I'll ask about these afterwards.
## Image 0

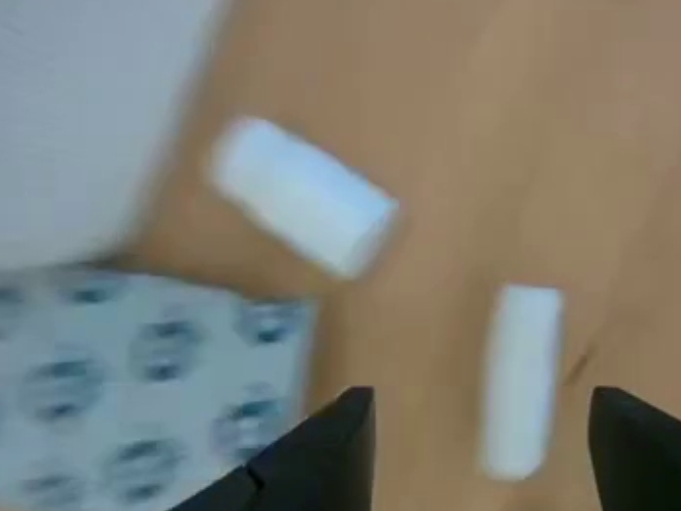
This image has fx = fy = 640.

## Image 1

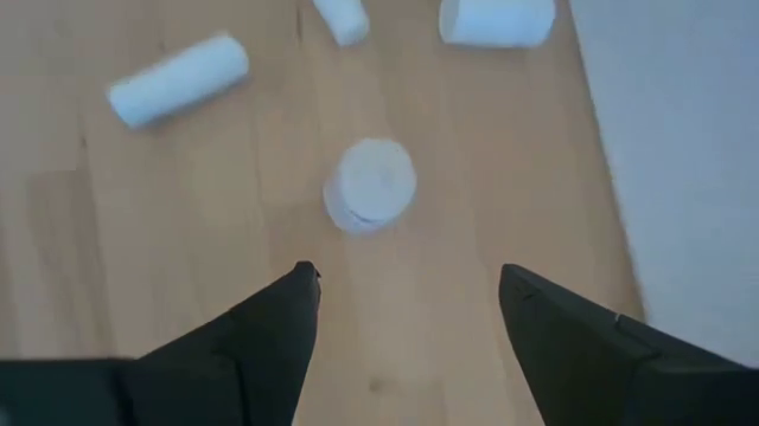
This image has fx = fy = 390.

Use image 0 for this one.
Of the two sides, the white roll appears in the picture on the right.
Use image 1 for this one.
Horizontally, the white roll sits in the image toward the left.
